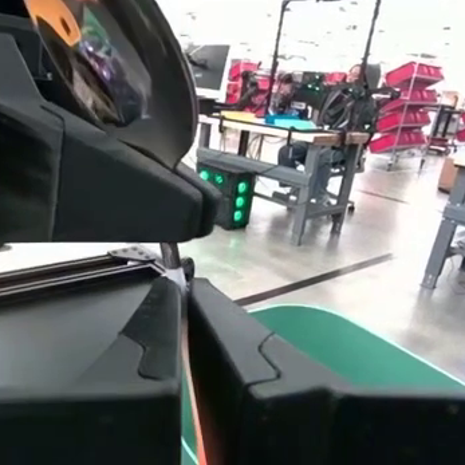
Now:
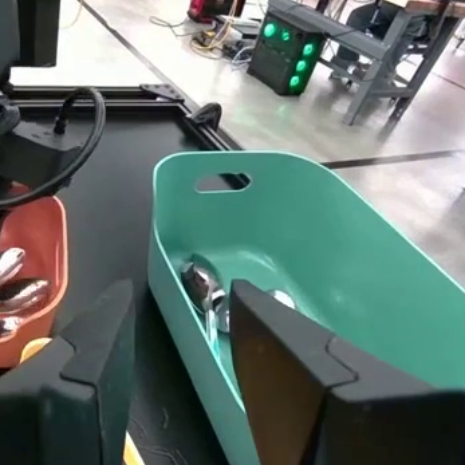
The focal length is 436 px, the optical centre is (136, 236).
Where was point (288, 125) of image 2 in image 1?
[243, 255]
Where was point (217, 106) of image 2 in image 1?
[189, 259]
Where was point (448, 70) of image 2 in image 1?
[364, 184]
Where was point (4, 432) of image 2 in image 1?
on the gripper
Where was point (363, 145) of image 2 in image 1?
[317, 261]
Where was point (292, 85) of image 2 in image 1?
[237, 219]
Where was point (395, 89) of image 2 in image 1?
[328, 207]
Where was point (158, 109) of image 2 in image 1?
[130, 273]
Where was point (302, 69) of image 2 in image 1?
[241, 204]
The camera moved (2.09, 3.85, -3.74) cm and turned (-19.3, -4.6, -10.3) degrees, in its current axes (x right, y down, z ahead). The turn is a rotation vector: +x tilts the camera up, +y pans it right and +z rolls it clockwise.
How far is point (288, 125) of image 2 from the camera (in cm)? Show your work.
In image 1: (243, 255)
Lens distortion: small
Corrected for the turn = (243, 255) rotated by (19.3, 4.6, 10.3) degrees = (294, 128)
Disparity in x = 294 − 288 = 6 px, too small to triangulate
Estimated depth ≈ 288.9 cm
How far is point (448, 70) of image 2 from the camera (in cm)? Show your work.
In image 1: (364, 184)
Lens distortion: too large to triangulate
Estimated depth ≈ 446.0 cm
